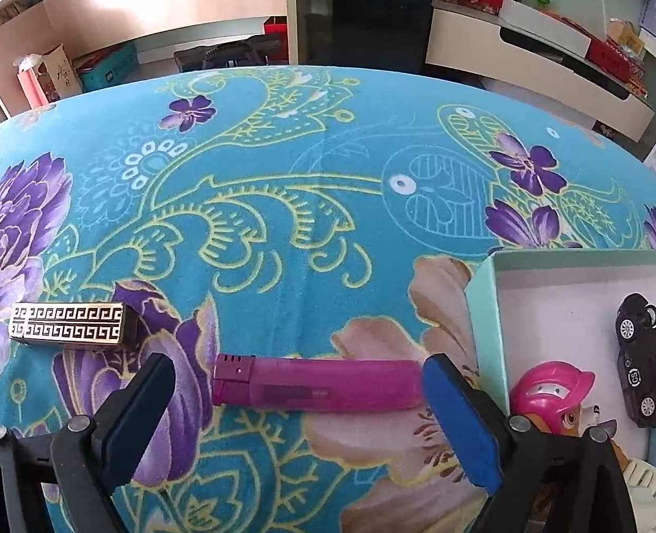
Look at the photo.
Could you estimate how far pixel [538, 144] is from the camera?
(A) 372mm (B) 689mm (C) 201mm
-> C
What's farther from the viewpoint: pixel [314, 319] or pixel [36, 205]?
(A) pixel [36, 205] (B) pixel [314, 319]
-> A
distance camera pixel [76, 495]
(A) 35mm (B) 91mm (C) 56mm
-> A
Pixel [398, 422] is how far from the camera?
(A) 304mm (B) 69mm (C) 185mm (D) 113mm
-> D
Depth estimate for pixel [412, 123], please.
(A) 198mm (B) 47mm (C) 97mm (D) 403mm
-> A
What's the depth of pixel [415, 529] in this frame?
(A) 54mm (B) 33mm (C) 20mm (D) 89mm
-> D
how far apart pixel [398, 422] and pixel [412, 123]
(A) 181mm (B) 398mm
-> A
